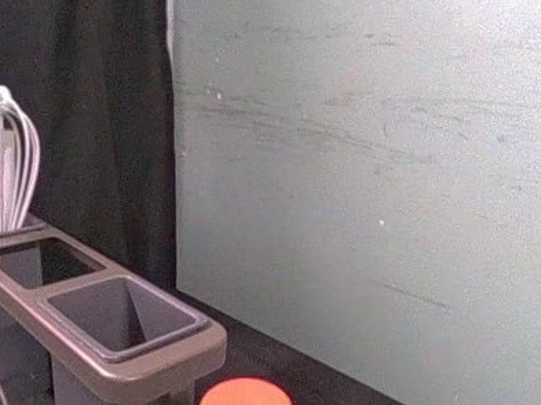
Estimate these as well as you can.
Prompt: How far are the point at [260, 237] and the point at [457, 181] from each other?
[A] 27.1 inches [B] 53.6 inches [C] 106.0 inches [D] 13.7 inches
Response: D

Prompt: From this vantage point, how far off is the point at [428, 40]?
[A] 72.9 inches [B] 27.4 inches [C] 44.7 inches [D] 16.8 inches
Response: B

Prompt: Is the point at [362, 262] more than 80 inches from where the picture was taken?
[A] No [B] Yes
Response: A

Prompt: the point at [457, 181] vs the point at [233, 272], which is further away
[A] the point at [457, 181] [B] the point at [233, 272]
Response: B

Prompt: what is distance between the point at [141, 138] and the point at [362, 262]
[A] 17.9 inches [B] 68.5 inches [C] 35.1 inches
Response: A

